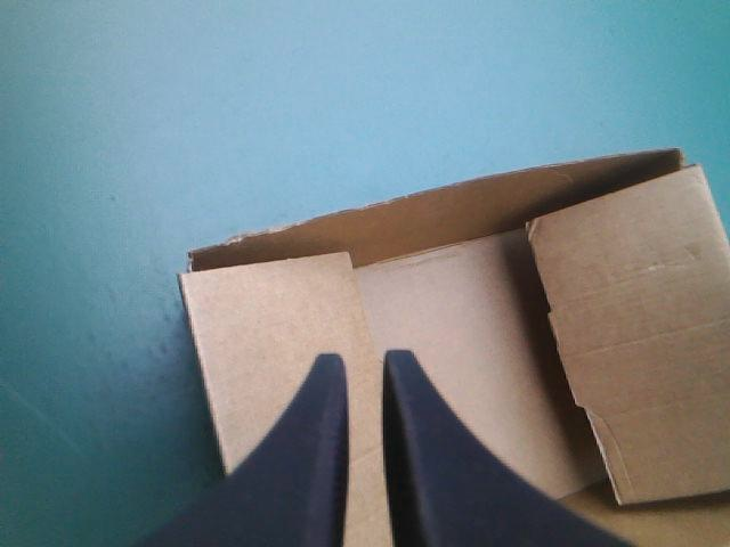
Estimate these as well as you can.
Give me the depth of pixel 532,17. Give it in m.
About 0.461 m from the camera.
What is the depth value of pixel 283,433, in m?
The camera is 0.085 m from pixel 283,433.
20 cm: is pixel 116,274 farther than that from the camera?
yep
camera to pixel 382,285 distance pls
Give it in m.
The camera is 0.367 m from pixel 382,285.
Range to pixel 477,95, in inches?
About 16.8 in from the camera.
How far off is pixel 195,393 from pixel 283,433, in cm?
25.8 cm
